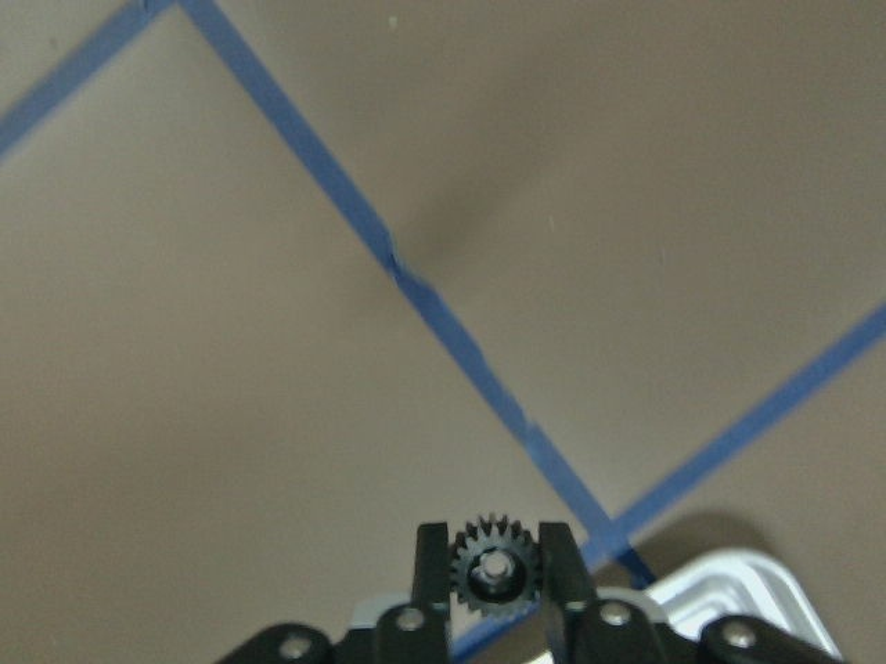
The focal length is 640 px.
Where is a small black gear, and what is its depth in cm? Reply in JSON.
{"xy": [493, 567], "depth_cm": 14.0}
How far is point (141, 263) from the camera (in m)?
0.23
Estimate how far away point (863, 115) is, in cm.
22.0
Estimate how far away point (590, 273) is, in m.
0.23
